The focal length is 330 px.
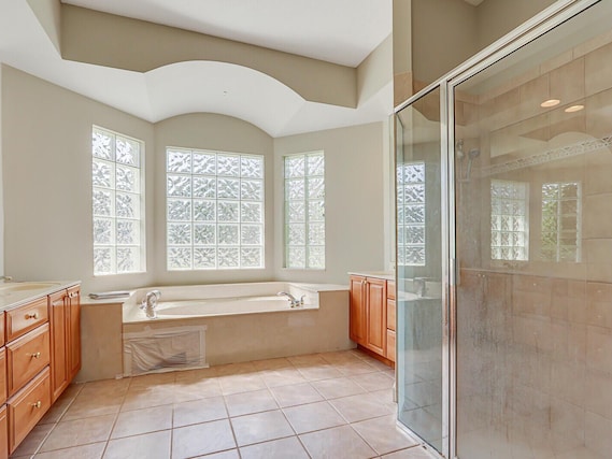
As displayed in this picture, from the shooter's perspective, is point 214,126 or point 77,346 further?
point 214,126

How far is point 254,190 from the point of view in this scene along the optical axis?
4.58 metres

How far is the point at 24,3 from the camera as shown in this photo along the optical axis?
6.57ft

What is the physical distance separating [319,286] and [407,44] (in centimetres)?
253

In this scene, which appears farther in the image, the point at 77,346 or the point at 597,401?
the point at 77,346

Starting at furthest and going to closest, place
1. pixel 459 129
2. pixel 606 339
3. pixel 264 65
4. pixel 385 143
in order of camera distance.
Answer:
pixel 385 143
pixel 264 65
pixel 459 129
pixel 606 339

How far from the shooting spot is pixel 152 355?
2.82 metres

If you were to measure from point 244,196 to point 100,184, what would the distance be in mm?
1694

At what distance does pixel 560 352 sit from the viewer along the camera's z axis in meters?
1.63

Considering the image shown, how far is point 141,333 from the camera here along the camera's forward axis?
2.77 meters

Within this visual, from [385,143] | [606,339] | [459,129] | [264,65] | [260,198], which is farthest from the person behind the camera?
[260,198]

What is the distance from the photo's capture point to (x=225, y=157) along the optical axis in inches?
176

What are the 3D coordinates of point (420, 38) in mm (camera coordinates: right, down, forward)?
(774, -1302, 2281)

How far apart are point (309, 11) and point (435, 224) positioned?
1994 millimetres

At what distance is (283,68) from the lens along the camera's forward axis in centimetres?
326

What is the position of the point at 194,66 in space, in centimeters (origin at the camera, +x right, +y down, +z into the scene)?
(-101, -148, 300)

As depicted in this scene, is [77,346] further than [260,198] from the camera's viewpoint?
No

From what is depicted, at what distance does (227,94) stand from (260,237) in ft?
6.10

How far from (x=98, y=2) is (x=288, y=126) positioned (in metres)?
2.16

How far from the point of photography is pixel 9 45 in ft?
7.78

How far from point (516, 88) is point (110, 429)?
300cm

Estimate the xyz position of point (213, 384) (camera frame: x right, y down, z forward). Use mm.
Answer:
(-728, 1217, 2613)

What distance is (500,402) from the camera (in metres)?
1.71
